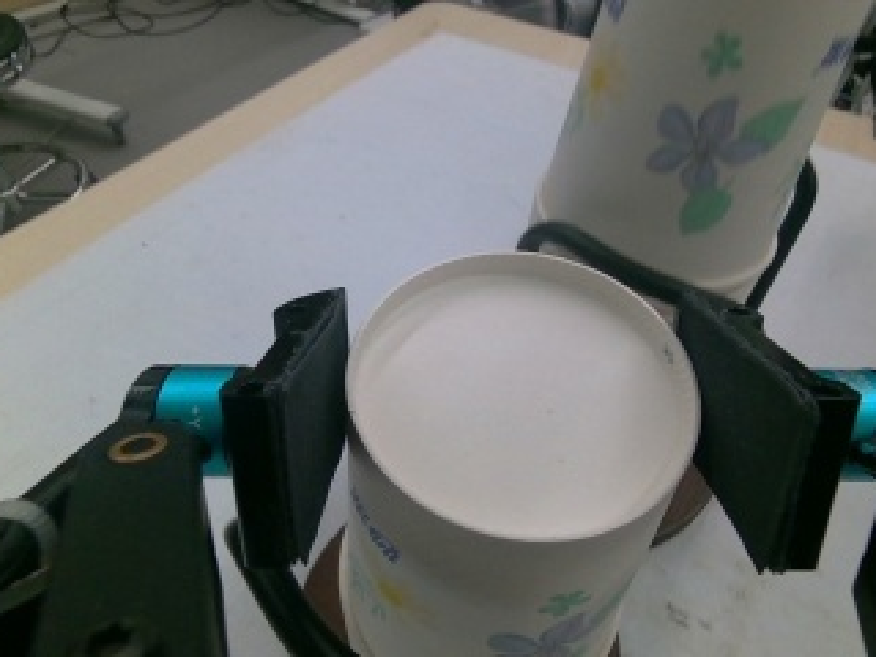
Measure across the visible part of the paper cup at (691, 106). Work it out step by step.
Actual size ≈ 5.8 cm
Endpoints: (584, 64), (808, 153)
Size in the image = sqrt((808 - 584)^2 + (153 - 64)^2) = 241 px
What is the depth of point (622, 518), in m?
0.076
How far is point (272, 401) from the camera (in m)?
0.072
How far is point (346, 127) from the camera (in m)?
0.422
